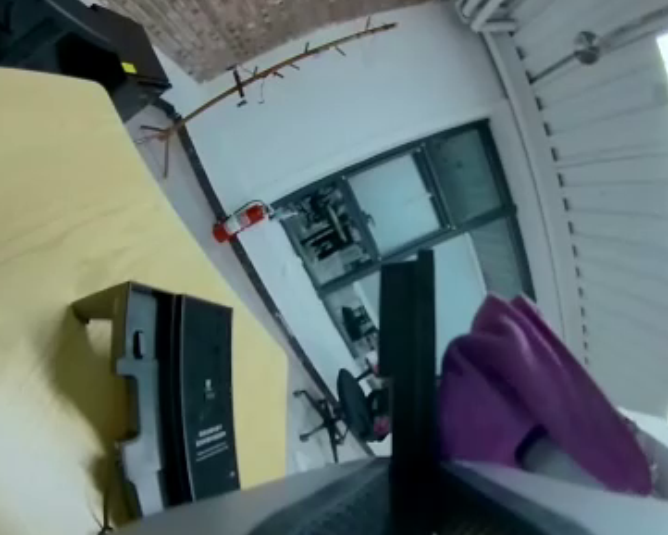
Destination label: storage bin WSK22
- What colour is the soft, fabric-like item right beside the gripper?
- Purple
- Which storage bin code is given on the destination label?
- WSK22
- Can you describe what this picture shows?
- A tilted view of a room shows a light wooden table with a black and grey object on it, a purple cloth by a black gripper part, and a white wall with dark-framed windows, an office chair and a coat stand.
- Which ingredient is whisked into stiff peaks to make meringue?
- Egg whites
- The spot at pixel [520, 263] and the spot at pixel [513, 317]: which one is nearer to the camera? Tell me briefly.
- It's the spot at pixel [513, 317].
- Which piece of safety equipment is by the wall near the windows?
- A fire extinguisher
